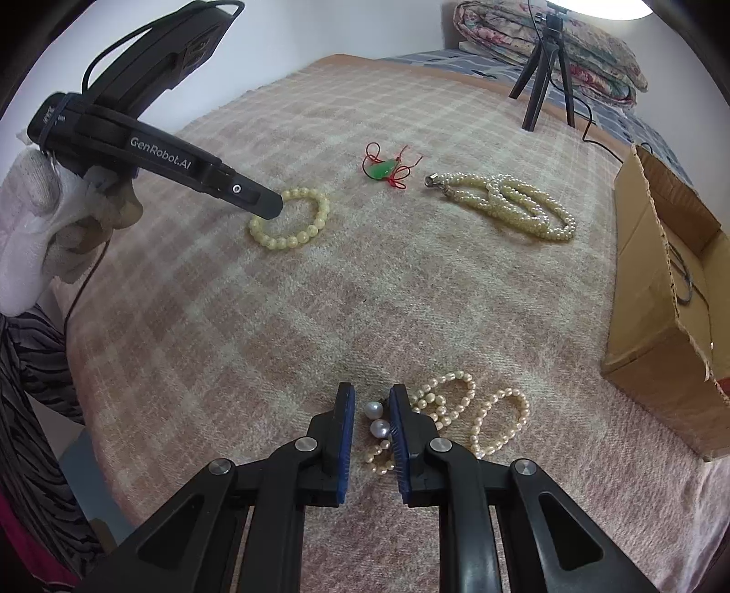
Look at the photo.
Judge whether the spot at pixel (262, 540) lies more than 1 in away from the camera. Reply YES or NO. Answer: YES
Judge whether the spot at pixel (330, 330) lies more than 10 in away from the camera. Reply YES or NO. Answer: NO
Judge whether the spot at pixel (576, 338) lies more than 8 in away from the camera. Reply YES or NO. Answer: NO
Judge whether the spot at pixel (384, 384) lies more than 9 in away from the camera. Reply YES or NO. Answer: NO
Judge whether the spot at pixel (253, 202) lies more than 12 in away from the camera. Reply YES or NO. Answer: NO
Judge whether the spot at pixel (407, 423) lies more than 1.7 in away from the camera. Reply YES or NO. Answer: YES
